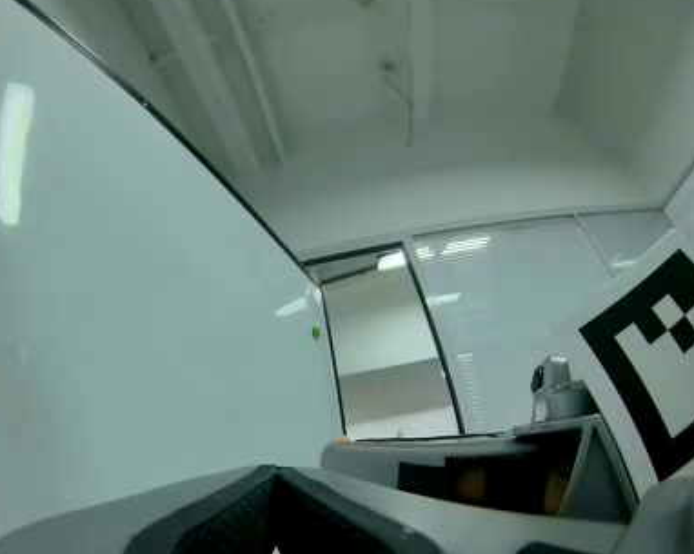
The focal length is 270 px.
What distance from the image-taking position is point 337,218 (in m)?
1.835

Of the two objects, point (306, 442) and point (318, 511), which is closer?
point (318, 511)

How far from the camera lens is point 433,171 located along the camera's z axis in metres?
2.035

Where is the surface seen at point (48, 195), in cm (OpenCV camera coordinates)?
(-20.1, -7.3, 12.3)

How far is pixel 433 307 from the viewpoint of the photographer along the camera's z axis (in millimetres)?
1456

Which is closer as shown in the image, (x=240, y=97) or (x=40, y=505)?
(x=40, y=505)

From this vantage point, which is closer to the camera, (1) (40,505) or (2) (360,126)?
(1) (40,505)

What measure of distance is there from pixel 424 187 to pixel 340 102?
38.12 inches

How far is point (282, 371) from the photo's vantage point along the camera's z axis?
369 mm

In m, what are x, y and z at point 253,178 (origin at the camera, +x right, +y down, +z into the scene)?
(-0.719, -0.822, 2.138)

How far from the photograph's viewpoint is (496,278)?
1537 mm

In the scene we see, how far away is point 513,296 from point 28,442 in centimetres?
177.5

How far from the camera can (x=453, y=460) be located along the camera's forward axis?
0.089 metres

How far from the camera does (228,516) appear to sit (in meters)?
0.054

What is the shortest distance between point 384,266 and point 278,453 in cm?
288.2

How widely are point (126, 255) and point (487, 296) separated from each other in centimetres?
160.9

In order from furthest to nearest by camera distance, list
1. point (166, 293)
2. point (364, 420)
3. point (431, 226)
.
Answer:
point (364, 420), point (431, 226), point (166, 293)

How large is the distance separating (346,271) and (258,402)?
308.0cm

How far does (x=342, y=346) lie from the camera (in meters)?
3.044

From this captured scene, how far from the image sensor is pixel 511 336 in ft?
4.476

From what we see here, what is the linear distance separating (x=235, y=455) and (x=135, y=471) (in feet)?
0.369

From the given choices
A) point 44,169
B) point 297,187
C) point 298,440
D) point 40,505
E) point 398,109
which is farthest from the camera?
point 398,109

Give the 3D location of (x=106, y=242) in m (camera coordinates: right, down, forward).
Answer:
(-0.182, -0.037, 0.163)
